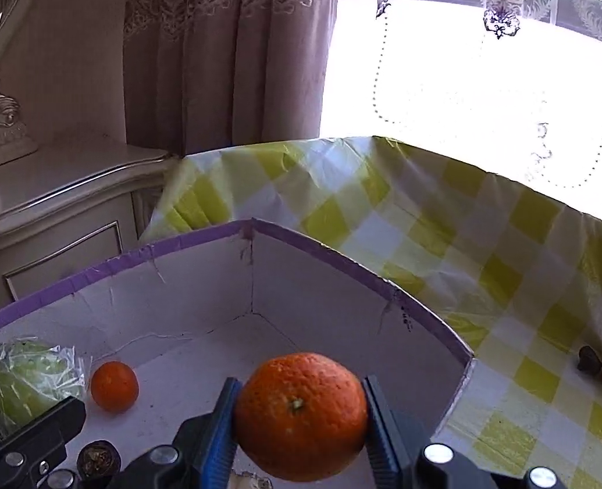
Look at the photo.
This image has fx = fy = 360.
estimated depth of the spot at (154, 286) = 306 mm.
the spot at (166, 310) / the spot at (478, 356) distance = 341 mm.
depth to the spot at (166, 310) = 322 mm.
farther object (the spot at (93, 158) | the spot at (478, 356)) = The spot at (93, 158).
the spot at (154, 286) distance from the spot at (93, 158) = 403 mm.
